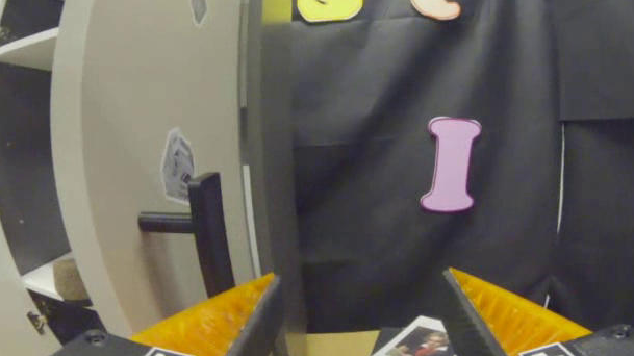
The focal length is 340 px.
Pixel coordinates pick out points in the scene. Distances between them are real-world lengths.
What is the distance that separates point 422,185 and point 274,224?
2.036ft

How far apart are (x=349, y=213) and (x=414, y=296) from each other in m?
0.375

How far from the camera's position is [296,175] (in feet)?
3.057

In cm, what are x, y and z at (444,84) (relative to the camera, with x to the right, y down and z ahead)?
(35.5, -29.4, 85.4)

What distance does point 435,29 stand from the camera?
812 millimetres

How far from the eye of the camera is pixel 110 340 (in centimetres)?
7.8

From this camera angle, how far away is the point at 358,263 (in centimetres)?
95.7

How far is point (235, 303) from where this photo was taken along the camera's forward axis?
12.6 cm

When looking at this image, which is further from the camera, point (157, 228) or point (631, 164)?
point (631, 164)

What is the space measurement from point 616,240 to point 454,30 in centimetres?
82.3

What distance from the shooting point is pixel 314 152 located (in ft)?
3.008

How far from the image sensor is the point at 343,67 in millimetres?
878

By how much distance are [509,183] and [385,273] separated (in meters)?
0.477

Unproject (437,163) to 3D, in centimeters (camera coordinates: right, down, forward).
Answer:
(33.6, -4.1, 88.7)

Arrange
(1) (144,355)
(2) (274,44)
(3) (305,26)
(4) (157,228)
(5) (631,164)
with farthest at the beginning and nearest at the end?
(3) (305,26) > (5) (631,164) > (2) (274,44) > (4) (157,228) > (1) (144,355)

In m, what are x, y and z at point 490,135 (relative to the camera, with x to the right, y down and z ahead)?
(0.496, -0.130, 0.853)

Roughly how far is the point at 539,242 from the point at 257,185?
94.1cm

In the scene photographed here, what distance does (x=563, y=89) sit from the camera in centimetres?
72.6

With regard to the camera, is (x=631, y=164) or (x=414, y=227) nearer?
(x=631, y=164)

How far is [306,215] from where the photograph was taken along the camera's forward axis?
0.949 metres

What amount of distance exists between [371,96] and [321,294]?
679 mm

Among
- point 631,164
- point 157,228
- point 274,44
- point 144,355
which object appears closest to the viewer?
point 144,355

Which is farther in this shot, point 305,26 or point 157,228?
point 305,26
